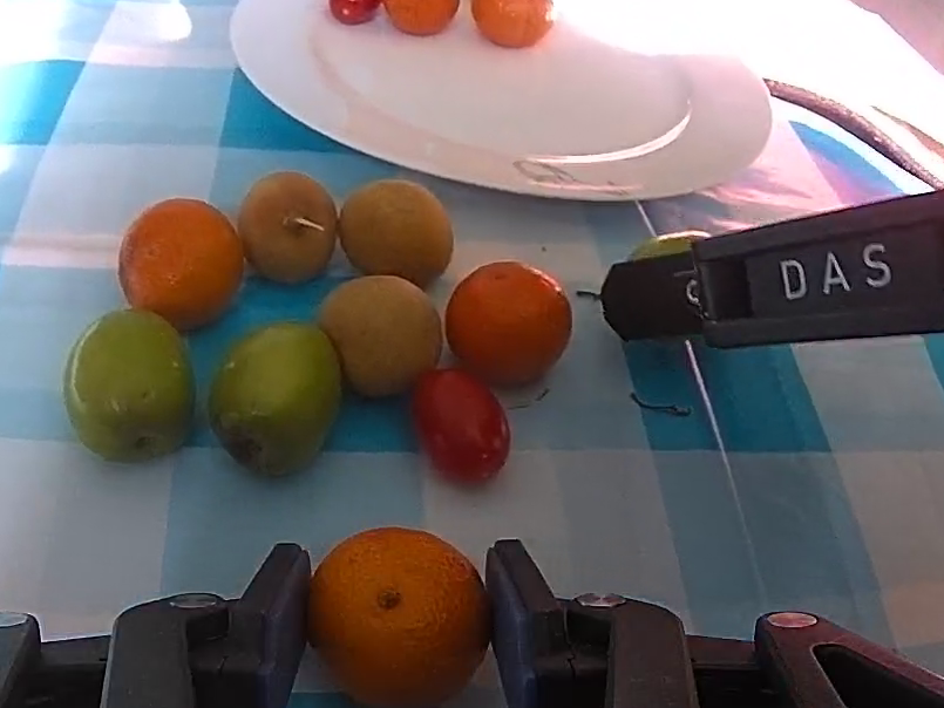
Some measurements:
How broad is the green fruit at [126, 370]? No need to be exact. Tell me briefly.

3 cm

Say which is nearer to the lens: the small red fruit at [354, 0] or the green fruit at [126, 370]. Tell me briefly.

It's the green fruit.

distance camera the white plate
No need to be exact. Tell me briefly.

It's 31 cm away.

